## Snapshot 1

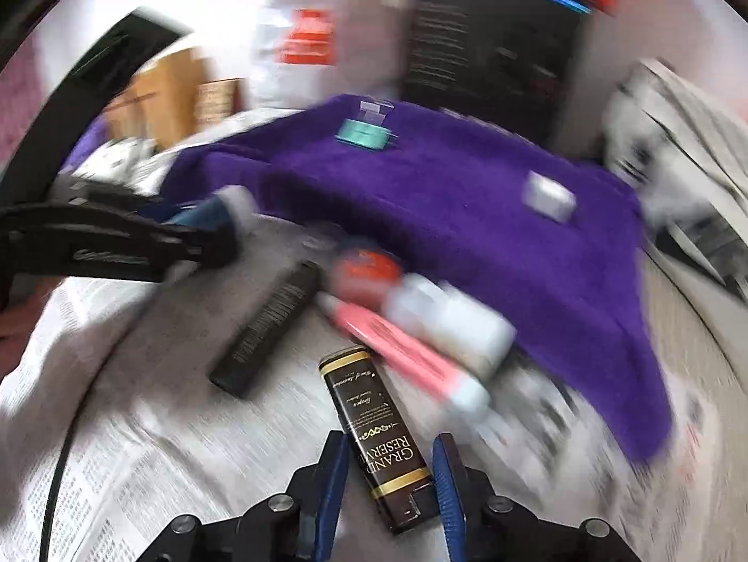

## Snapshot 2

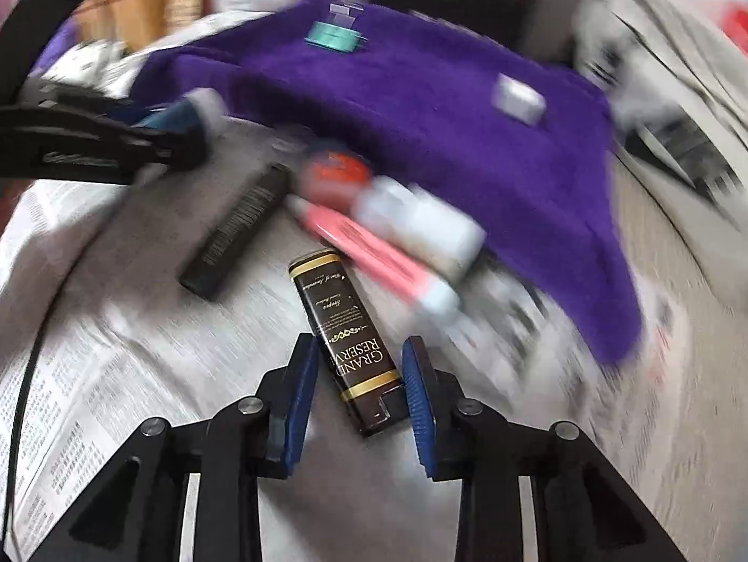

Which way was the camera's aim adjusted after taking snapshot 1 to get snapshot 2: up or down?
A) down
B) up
A
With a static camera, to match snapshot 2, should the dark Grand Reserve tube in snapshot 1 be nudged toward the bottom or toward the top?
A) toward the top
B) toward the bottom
A
